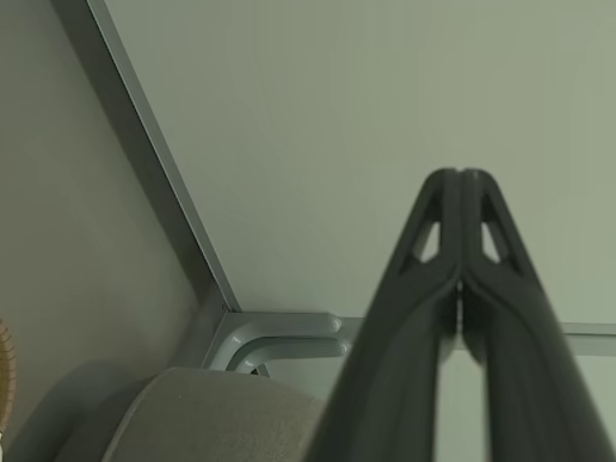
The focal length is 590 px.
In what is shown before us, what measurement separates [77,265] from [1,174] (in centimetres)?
14.6

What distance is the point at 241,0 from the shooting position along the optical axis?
59.2 centimetres

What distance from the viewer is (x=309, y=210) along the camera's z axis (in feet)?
2.527

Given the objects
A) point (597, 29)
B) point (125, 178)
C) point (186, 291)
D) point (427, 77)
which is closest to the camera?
point (597, 29)

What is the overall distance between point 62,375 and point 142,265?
17.7 centimetres

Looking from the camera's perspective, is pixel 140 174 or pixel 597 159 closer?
pixel 597 159

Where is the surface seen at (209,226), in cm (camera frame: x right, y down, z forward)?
(-12.6, -0.9, 83.5)

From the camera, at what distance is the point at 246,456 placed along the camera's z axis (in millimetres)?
642

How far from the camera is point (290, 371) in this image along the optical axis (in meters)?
1.006

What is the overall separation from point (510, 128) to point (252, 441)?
0.427 meters

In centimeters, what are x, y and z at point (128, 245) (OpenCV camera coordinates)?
(-22.6, 1.5, 83.6)

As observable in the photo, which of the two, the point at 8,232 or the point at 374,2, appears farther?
the point at 8,232

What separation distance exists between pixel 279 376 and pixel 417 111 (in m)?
0.558

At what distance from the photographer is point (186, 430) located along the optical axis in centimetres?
68.1

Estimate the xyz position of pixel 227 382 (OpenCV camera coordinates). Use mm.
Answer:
(-88, 175, 744)

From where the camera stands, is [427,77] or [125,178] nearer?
[427,77]

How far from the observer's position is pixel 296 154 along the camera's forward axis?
28.01 inches

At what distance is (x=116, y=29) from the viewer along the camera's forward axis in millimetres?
660

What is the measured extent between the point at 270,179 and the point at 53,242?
0.242 meters

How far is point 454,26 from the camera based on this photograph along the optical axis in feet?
1.780

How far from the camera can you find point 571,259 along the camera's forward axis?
0.709 metres

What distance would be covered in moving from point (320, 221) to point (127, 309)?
0.904 ft

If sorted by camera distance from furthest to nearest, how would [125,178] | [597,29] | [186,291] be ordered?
[186,291] → [125,178] → [597,29]
